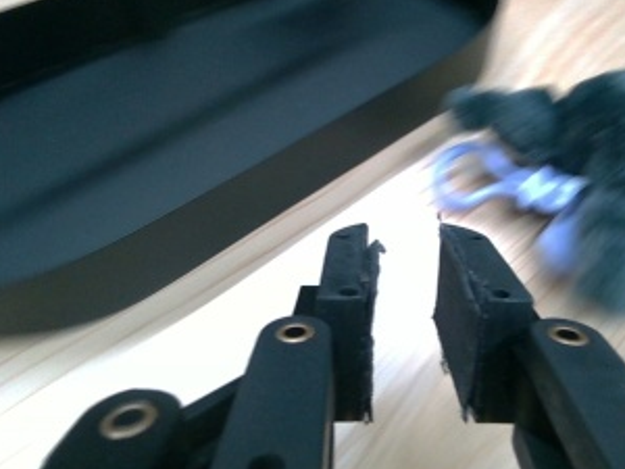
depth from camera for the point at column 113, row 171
19.7 cm

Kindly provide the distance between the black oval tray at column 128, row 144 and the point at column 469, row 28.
18.7 cm

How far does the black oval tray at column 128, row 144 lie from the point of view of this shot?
20.6 cm

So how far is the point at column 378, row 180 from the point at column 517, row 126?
5.6 cm

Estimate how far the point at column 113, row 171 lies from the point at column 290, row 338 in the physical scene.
15.5 cm

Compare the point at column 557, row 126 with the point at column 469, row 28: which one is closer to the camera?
the point at column 557, row 126

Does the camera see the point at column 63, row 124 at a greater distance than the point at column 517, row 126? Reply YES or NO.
YES

